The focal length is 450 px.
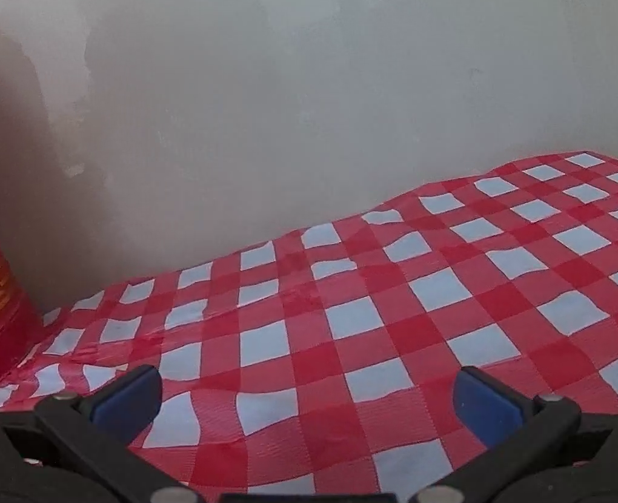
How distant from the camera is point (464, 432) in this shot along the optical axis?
17.2cm

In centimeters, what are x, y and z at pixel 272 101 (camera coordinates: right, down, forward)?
(-3.1, -13.1, 37.9)

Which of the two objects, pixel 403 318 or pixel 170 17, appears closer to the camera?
pixel 403 318

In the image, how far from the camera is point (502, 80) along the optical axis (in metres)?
0.391

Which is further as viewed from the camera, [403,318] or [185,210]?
[185,210]

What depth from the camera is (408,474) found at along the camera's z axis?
0.161 m

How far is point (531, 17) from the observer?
0.367 metres

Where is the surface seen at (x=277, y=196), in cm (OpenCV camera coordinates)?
(-2.9, -5.0, 41.2)

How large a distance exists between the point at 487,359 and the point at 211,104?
0.301 meters

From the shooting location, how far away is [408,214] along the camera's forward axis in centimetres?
37.1

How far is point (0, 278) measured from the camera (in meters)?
0.323

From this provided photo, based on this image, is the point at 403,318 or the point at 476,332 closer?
the point at 476,332

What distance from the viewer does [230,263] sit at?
38.3 cm

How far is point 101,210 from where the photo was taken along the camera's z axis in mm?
395

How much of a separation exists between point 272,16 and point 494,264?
269mm

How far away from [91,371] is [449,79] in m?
0.385

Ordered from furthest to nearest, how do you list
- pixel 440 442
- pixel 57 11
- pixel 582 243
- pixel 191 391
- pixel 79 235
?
pixel 79 235 → pixel 57 11 → pixel 582 243 → pixel 191 391 → pixel 440 442

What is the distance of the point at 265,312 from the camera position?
0.296 m

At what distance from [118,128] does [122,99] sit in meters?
0.027

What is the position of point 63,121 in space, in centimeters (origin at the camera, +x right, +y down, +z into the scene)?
(-22.5, -12.0, 35.9)

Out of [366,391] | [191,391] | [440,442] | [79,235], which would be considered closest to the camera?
[440,442]

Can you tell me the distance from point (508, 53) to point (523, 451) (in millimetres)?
419

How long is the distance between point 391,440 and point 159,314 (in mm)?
218
